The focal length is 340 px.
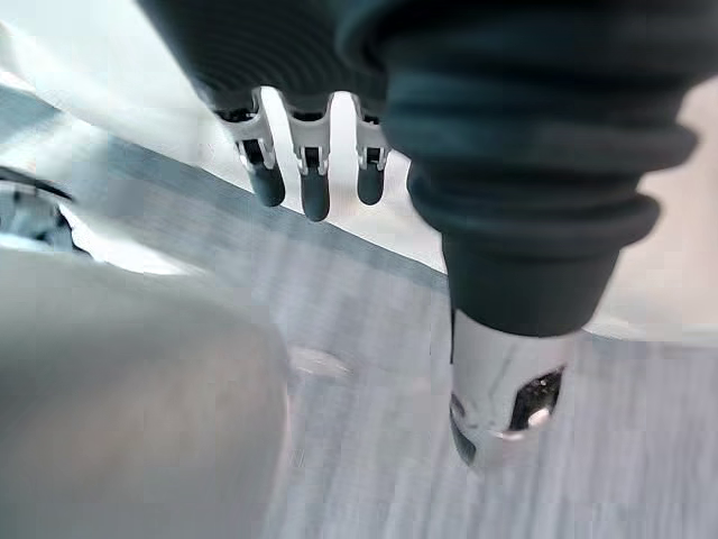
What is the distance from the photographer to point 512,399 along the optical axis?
8.1 centimetres

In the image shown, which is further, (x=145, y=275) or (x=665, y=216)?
(x=665, y=216)

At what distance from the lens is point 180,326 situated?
0.745 feet

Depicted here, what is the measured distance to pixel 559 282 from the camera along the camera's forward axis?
6.2 cm

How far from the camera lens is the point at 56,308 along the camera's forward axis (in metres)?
0.174

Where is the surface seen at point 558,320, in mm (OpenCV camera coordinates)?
(38, 8, 68)

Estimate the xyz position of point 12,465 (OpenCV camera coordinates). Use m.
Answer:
(-0.150, 0.079, 0.141)

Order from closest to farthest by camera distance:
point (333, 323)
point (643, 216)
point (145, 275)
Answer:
point (643, 216) → point (145, 275) → point (333, 323)

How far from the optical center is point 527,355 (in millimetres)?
73

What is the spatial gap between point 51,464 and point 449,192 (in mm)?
208

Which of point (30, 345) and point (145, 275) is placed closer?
point (30, 345)

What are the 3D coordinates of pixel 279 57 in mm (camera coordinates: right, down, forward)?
(-18, -44, 69)

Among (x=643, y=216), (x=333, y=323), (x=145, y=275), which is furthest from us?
(x=333, y=323)

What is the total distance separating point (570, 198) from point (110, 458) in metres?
0.223

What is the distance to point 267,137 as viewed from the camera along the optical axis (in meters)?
0.156

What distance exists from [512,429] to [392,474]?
77.3 cm

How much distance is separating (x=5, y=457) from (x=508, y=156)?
0.704 ft

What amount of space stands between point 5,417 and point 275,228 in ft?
1.765

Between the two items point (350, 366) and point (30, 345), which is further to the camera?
point (350, 366)

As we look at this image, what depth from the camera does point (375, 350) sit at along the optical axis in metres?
0.731

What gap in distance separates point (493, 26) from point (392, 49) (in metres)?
0.015

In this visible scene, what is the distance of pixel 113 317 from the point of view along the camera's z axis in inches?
7.61

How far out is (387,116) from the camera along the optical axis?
6.1 centimetres
